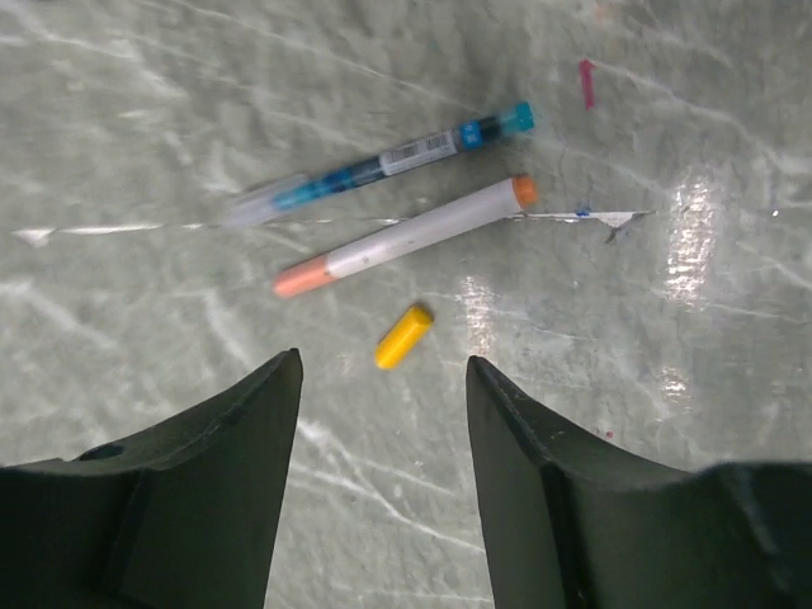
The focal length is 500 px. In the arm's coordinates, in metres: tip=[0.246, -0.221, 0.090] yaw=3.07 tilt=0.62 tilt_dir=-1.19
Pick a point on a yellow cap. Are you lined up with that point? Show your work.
Yellow cap: at (415, 322)
Going straight down, the gripper lands at: (445, 294)
Error right in the picture ≈ -0.011 m
Error up in the picture ≈ -0.012 m
Picture right, in the arm's axes = (cos(yaw), sin(yaw)) = (cos(3.07), sin(3.07)) = (-0.997, 0.072)
Picture up, in the arm's axes = (-sin(yaw), cos(yaw)) = (-0.072, -0.997)
Move = error right × picture right + error up × picture up = -0.011 × (-0.997, 0.072) + (-0.012) × (-0.072, -0.997) = (0.012, 0.011) m
New position = tip + move = (0.246, -0.221) + (0.012, 0.011) = (0.258, -0.210) m
Distance to move = √(0.012² + 0.011²) = 0.016 m
Lined up (within 0.02 m)? 0.016 < 0.02, so yes
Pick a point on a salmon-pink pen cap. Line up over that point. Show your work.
Salmon-pink pen cap: at (308, 275)
Going straight down, the gripper lands at: (445, 294)
Error right in the picture ≈ -0.061 m
Error up in the picture ≈ 0.007 m
Picture right, in the arm's axes = (cos(yaw), sin(yaw)) = (cos(3.07), sin(3.07)) = (-0.997, 0.072)
Picture up, in the arm's axes = (-sin(yaw), cos(yaw)) = (-0.072, -0.997)
Move = error right × picture right + error up × picture up = -0.061 × (-0.997, 0.072) + 0.007 × (-0.072, -0.997) = (0.060, -0.011) m
New position = tip + move = (0.246, -0.221) + (0.060, -0.011) = (0.306, -0.232) m
Distance to move = √(0.060² + (-0.011)²) = 0.061 m
Already lined up (within 0.02 m)? 0.061 ≥ 0.02, so no
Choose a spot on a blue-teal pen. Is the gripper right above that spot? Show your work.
Blue-teal pen: at (272, 202)
Going straight down, the gripper lands at: (445, 294)
Error right in the picture ≈ -0.077 m
Error up in the picture ≈ 0.039 m
Picture right, in the arm's axes = (cos(yaw), sin(yaw)) = (cos(3.07), sin(3.07)) = (-0.997, 0.072)
Picture up, in the arm's axes = (-sin(yaw), cos(yaw)) = (-0.072, -0.997)
Move = error right × picture right + error up × picture up = -0.077 × (-0.997, 0.072) + 0.039 × (-0.072, -0.997) = (0.074, -0.044) m
New position = tip + move = (0.246, -0.221) + (0.074, -0.044) = (0.320, -0.265) m
Distance to move = √(0.074² + (-0.044)²) = 0.086 m
Lined up (within 0.02 m)? 0.086 ≥ 0.02, so no
